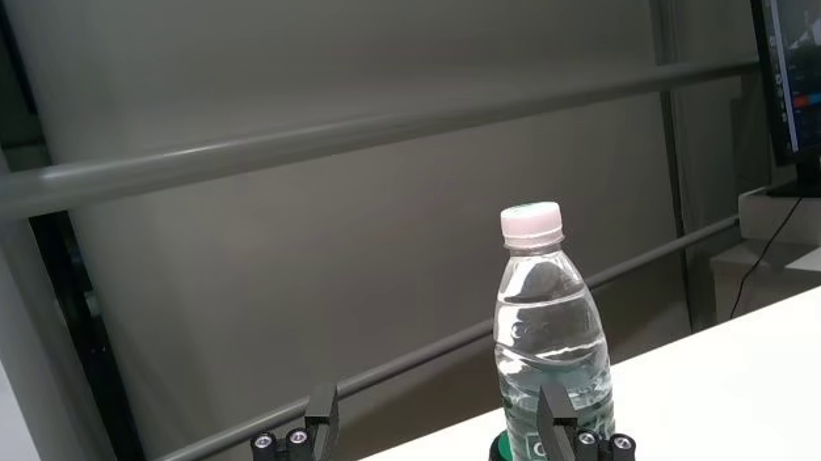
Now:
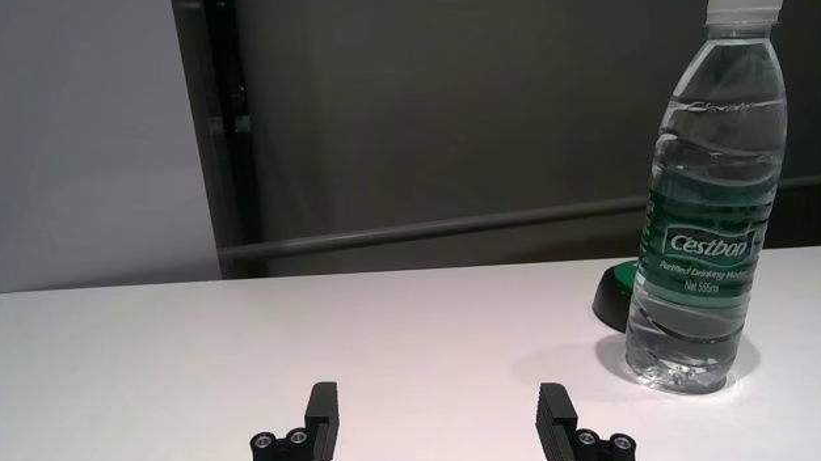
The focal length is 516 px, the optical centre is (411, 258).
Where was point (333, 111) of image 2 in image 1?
[196, 295]
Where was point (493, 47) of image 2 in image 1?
[346, 200]
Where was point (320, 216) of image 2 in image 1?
[203, 405]
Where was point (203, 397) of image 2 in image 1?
out of view
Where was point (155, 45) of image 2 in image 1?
out of view
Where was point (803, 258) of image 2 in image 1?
[663, 361]
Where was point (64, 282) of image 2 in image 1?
out of view
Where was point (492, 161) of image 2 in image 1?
[371, 303]
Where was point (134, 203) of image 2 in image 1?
out of view
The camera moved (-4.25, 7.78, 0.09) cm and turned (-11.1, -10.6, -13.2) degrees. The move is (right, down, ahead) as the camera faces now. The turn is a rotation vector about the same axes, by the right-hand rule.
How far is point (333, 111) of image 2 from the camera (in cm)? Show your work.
In image 1: (196, 295)
Lens distortion: small
With the camera's turn undone = (196, 295) rotated by (11.1, 10.6, 13.2) degrees = (307, 159)
Disparity in y = 159 - 111 = 48 px
Pixels from centre = 159 - 258 = -99 px
Depth = (focal length · move down - pixels from centre · move ahead) / disparity = (516 · 7.78 - (-99) · 0.09) / 48 = (4014.48 - (-8.91)) / 48 = 4023.39 / 48 = 83.8 cm
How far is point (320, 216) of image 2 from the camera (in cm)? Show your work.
In image 1: (203, 405)
Lens distortion: small
With the camera's turn undone = (203, 405) rotated by (11.1, 10.6, 13.2) degrees = (296, 261)
Disparity in y = 261 - 216 = 45 px
Pixels from centre = 261 - 258 = 3 px
Depth = (focal length · move down - pixels from centre · move ahead) / disparity = (516 · 7.78 - 3 · 0.09) / 45 = (4014.48 - 0.27) / 45 = 4014.21 / 45 = 89.2 cm
